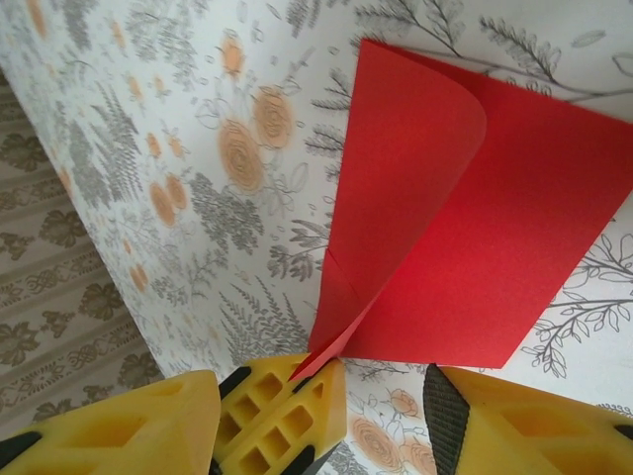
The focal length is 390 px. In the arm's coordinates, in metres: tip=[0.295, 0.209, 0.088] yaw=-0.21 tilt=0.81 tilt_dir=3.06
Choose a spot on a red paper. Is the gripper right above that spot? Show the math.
Red paper: at (482, 183)
Going straight down, the gripper lands at: (470, 262)
Offset right in the picture ≈ -0.001 m
Offset up in the picture ≈ 0.029 m
Picture right, in the arm's axes = (cos(yaw), sin(yaw)) = (cos(-0.21), sin(-0.21)) = (0.978, -0.208)
Picture up, in the arm's axes = (-sin(yaw), cos(yaw)) = (0.208, 0.978)
Move = offset right · picture right + offset up · picture up = -0.001 · (0.978, -0.208) + 0.029 · (0.208, 0.978) = (0.005, 0.029) m
New position = tip + move = (0.295, 0.209) + (0.005, 0.029) = (0.300, 0.238) m
Distance to move = √(0.005² + 0.029²) = 0.029 m
Lined up (within 0.02 m)? 0.029 ≥ 0.02, so no
